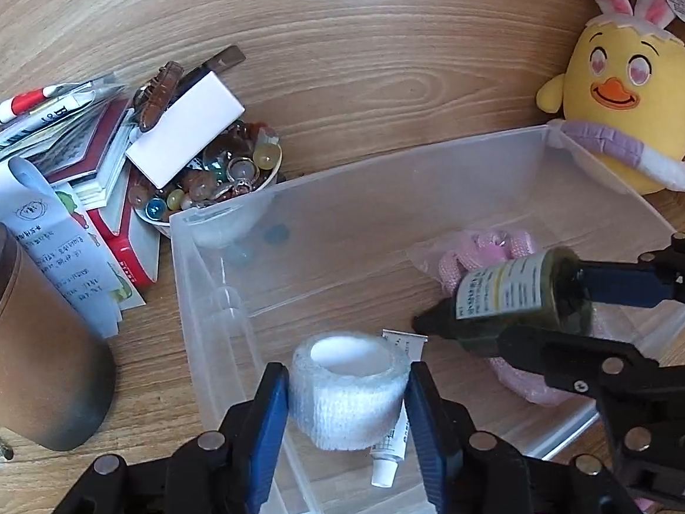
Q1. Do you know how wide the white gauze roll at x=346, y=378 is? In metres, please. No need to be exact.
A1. 0.03 m

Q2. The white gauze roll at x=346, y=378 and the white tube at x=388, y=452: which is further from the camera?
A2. the white tube

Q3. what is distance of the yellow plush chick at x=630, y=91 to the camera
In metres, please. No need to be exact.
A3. 0.20 m

